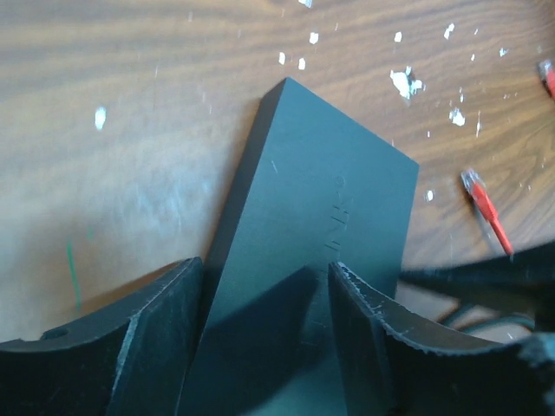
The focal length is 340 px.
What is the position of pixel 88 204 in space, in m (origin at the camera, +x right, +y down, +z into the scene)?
(-0.078, -0.003, 0.135)

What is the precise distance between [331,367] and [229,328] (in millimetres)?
54

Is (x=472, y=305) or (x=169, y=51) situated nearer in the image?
(x=169, y=51)

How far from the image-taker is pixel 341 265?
0.441ft

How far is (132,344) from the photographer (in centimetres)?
7.6

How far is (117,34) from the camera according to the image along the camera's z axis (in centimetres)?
14.7

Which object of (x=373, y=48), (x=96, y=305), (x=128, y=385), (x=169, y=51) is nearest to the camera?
(x=128, y=385)

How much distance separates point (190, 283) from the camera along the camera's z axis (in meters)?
0.126

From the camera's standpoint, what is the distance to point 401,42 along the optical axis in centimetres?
24.6

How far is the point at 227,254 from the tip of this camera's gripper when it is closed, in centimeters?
2.0

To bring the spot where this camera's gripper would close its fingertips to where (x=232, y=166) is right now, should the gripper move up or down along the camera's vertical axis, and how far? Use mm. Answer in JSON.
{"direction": "up", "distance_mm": 46}

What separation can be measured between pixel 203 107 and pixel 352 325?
122mm

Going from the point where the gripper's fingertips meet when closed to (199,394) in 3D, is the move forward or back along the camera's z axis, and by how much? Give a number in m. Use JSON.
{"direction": "back", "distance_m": 0.025}

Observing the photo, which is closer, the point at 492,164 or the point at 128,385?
the point at 128,385

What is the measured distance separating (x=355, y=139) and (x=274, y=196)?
59 millimetres

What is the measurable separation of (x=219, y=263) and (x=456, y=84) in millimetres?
252

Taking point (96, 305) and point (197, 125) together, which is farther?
point (197, 125)

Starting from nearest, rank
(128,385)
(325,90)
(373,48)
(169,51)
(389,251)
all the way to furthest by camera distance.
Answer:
(128,385), (169,51), (389,251), (325,90), (373,48)

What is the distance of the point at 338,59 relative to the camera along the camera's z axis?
0.212 metres

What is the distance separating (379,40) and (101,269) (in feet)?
0.730

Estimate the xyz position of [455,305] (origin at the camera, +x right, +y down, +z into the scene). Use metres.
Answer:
(0.128, 0.070, 0.249)

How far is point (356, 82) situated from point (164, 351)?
0.192 m

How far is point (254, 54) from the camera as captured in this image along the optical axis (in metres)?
0.181

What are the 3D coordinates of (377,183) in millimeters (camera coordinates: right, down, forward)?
(51, -15, 182)

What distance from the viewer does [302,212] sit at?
0.156 metres

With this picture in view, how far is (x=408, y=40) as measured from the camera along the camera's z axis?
25.1cm

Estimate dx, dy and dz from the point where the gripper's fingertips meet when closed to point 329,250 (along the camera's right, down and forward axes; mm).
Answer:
(30, -6, 13)
